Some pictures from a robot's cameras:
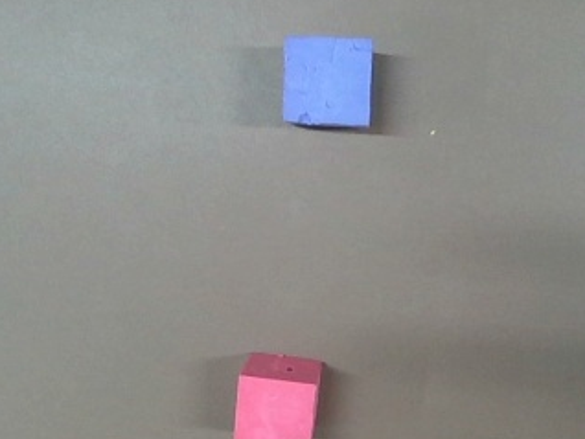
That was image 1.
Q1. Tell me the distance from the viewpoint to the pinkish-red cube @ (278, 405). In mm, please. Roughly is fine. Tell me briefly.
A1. Close to 535 mm.

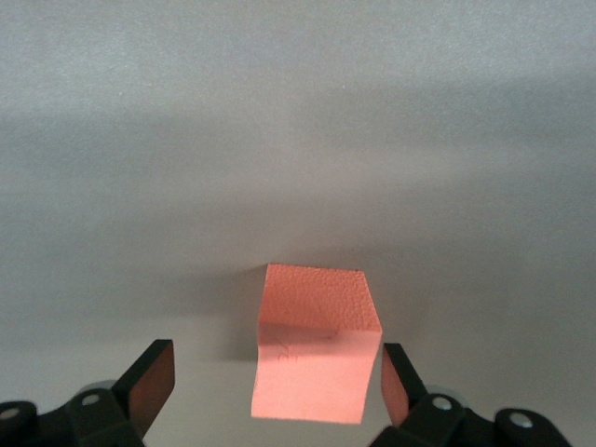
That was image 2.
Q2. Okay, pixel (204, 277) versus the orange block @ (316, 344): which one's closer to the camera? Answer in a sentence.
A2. The orange block @ (316, 344) is nearer.

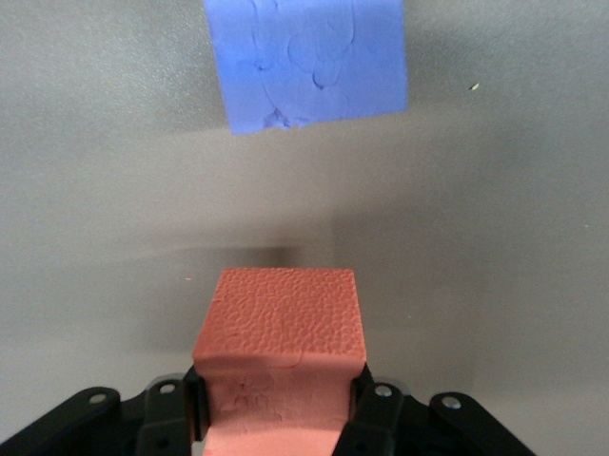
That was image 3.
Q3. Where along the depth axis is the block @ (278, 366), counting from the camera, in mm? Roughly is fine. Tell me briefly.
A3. Roughly 120 mm from the viewpoint.

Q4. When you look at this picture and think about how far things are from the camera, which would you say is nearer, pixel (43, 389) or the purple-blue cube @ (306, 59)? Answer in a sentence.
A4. The purple-blue cube @ (306, 59) is nearer.

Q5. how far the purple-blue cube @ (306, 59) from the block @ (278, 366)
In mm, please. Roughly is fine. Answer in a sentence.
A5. My estimate is 100 mm.

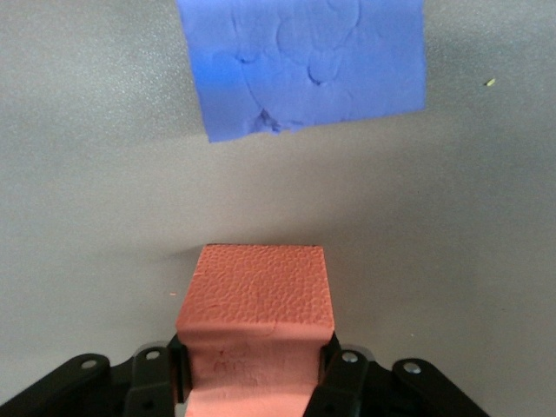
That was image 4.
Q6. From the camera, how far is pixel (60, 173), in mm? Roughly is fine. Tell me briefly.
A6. Roughly 156 mm from the viewpoint.

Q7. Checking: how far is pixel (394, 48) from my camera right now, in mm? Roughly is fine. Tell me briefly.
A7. Depth: 86 mm.

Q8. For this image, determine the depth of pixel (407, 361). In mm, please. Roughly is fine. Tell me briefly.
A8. Roughly 111 mm from the viewpoint.

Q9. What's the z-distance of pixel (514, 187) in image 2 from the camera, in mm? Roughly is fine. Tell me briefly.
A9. Estimated at 200 mm.

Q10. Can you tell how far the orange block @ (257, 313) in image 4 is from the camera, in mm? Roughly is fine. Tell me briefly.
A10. Looks like 123 mm.

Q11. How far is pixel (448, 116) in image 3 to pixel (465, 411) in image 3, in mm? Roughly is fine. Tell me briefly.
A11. Straight line: 137 mm.

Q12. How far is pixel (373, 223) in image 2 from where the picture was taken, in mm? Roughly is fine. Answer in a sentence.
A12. Its depth is about 209 mm.

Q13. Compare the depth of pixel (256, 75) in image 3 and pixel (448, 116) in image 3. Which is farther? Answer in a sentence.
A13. That would be pixel (448, 116) in image 3.

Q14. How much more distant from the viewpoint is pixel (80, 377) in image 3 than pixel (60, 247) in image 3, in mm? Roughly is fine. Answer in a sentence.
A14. Pixel (80, 377) in image 3 sits 38 mm further back.

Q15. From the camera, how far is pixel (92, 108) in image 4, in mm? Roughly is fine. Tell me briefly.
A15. 146 mm.

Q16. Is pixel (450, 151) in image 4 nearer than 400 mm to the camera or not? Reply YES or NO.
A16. YES

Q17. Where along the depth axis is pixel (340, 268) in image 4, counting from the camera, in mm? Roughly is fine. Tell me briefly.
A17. Roughly 177 mm from the viewpoint.

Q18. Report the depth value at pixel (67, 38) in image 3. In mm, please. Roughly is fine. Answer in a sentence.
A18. I'd estimate 161 mm.

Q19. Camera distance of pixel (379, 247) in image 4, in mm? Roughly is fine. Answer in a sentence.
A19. I'd estimate 172 mm.

